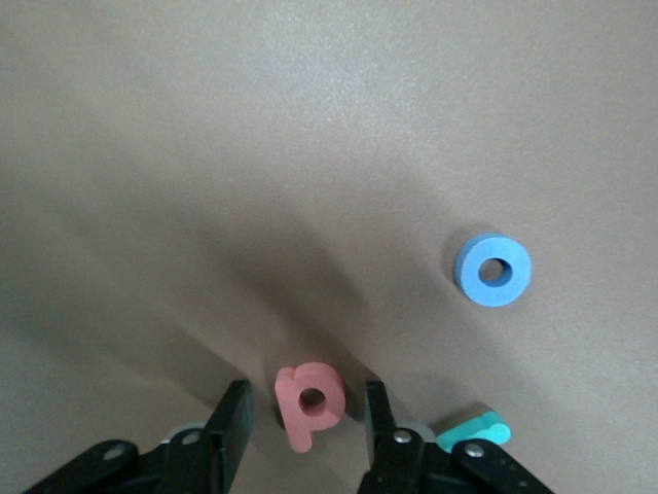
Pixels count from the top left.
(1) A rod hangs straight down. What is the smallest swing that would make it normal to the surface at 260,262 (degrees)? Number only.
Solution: 0
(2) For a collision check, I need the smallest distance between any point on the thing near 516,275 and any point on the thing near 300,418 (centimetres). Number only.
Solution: 5
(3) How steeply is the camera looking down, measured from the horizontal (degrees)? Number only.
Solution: 77
